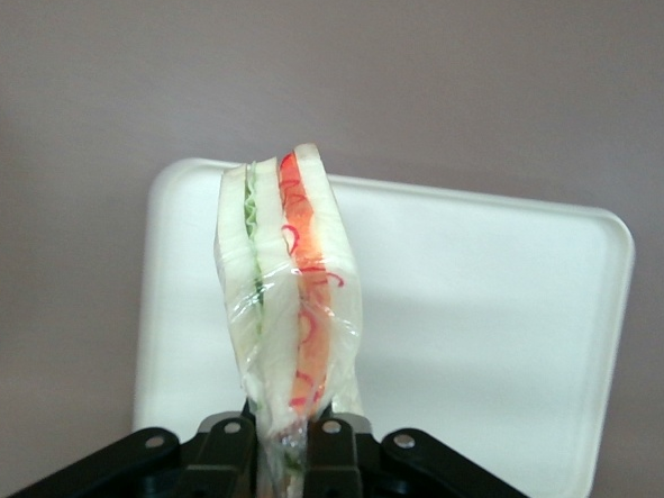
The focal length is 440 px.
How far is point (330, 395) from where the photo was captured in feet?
0.430

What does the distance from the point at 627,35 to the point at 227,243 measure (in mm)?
375

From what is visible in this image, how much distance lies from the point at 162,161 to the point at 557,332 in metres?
0.345

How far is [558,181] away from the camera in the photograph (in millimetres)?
356

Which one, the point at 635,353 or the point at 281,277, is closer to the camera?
the point at 281,277

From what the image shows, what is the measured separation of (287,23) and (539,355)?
1.093 ft

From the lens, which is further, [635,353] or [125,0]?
[635,353]

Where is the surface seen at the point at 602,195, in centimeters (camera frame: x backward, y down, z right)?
(-36.1, -4.5, 22.4)

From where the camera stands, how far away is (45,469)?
332 mm

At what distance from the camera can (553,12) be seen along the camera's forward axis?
1.133 ft

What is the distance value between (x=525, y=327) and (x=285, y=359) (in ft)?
0.942

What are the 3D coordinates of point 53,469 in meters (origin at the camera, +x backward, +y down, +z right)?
(-0.332, 0.171, -0.217)

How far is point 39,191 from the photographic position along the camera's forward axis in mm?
315

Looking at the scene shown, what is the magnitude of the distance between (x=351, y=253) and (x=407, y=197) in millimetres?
195

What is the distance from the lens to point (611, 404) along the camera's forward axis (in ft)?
1.235

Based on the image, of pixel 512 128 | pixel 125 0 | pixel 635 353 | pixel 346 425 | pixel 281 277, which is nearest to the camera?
pixel 346 425

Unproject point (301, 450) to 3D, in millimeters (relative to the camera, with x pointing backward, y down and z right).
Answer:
(-120, 56, -8)

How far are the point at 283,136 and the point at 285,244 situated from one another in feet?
0.623

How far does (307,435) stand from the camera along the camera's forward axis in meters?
0.116

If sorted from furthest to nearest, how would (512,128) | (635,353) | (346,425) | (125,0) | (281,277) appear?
(635,353) > (512,128) > (125,0) > (281,277) > (346,425)

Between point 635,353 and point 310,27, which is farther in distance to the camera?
point 635,353

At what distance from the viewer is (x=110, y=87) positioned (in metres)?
0.314

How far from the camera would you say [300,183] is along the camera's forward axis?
7.37 inches
